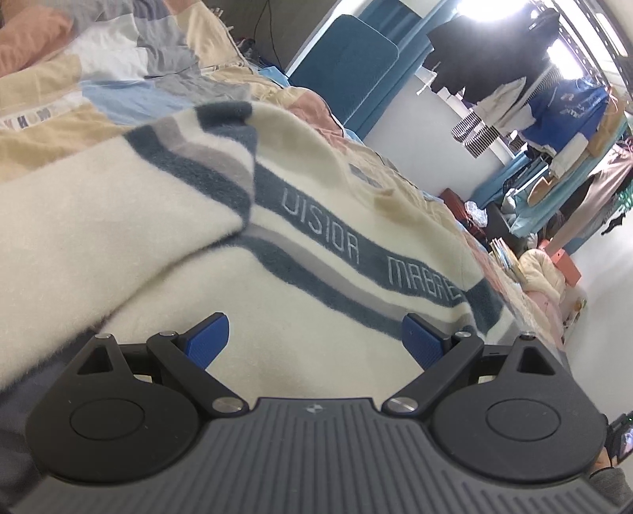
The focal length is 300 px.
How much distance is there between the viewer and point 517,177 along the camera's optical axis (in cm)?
149.0

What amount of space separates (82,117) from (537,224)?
6.516 feet

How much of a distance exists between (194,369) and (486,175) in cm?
277.5

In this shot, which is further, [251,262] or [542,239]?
[542,239]

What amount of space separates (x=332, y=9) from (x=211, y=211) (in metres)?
1.377

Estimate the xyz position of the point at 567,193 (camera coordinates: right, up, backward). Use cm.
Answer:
(146.6, 31.6, -126.6)

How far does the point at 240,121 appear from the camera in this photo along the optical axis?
0.356 m

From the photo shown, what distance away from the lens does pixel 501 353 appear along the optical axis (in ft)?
0.270

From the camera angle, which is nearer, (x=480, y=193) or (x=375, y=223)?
(x=375, y=223)

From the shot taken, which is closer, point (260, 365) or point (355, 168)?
point (260, 365)

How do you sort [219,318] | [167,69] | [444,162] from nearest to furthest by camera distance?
[219,318], [167,69], [444,162]

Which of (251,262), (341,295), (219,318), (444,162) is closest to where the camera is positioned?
(219,318)

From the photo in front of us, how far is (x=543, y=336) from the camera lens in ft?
2.572

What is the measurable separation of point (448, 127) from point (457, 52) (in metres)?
1.021

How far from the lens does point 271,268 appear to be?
0.252 m

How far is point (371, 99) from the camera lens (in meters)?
1.983

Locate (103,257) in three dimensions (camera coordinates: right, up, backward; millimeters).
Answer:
(-131, -6, -148)

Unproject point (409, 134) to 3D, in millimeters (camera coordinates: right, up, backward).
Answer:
(743, 919, -2215)

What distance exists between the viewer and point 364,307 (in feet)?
1.048

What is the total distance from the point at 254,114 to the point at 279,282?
0.823ft

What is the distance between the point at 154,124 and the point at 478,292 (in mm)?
570

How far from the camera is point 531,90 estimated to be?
4.180 feet

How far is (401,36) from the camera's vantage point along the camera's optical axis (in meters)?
1.687
